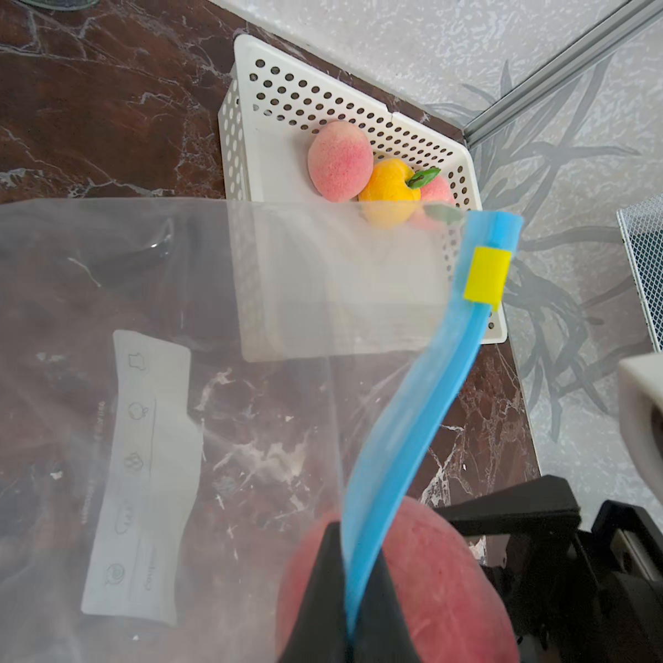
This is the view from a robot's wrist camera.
d(the white perforated basket @ (282, 100), the yellow fruit @ (384, 189)) (millimetres) ... 138
gripper opening for the peach @ (340, 150) (millimetres) ... 70
